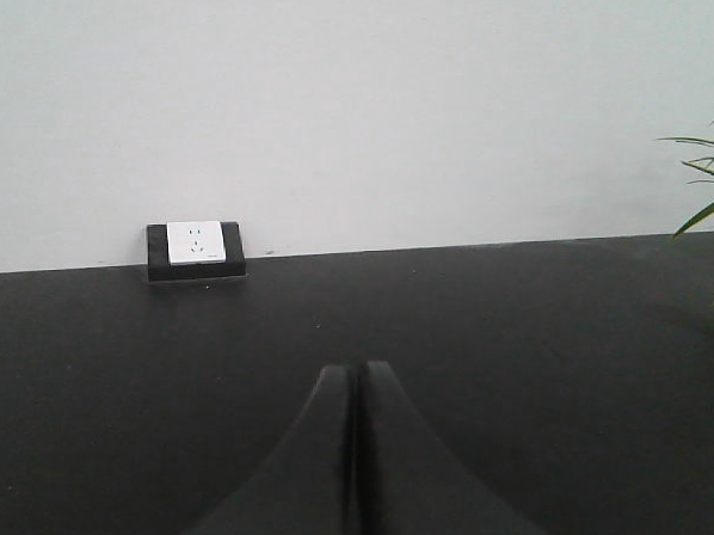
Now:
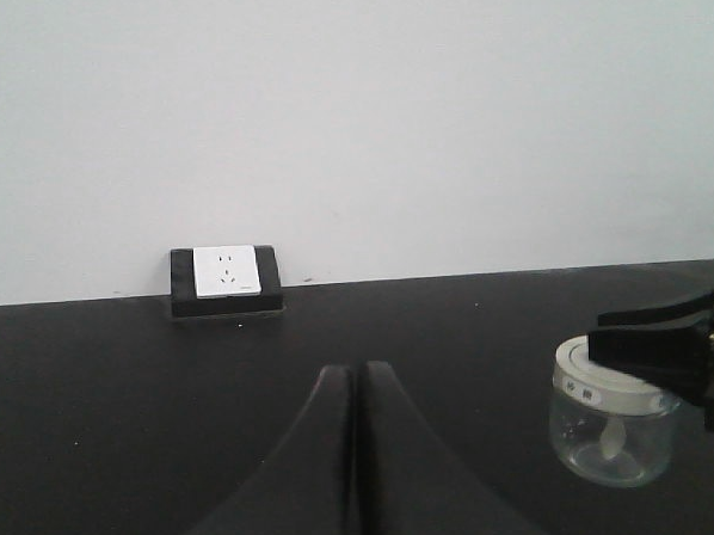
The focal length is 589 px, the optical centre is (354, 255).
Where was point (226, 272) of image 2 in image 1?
[195, 243]
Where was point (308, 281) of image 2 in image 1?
[269, 253]
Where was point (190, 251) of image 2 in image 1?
[164, 226]
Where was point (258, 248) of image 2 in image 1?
[224, 224]
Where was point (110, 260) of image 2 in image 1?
[93, 234]
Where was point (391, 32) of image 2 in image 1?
[337, 34]
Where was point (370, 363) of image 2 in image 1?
on the gripper
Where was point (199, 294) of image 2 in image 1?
[172, 261]
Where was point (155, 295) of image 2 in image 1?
[134, 265]
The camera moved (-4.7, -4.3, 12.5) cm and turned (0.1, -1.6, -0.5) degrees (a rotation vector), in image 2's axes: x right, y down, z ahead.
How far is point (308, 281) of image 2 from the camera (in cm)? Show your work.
In image 1: (269, 253)
Lens distortion: small
Without the rotation = (269, 253) rotated by (-0.1, 1.6, 0.5) degrees = (286, 253)
Parallax in y = 253 − 281 = -28 px
Pixels from centre = 253 − 255 = -2 px
Depth = (focal length × move down − pixels from centre × move ahead) ÷ parallax = (589 × (-4.3) − (-2) × 12.5) ÷ (-28) = (-2532.7 − (-25)) ÷ (-28) = -2507.7 ÷ (-28) = 89.6 cm
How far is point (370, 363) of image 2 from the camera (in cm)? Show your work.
In image 1: it moves with the camera, so can't triangulate
Depth by eye ≈ 67.5 cm
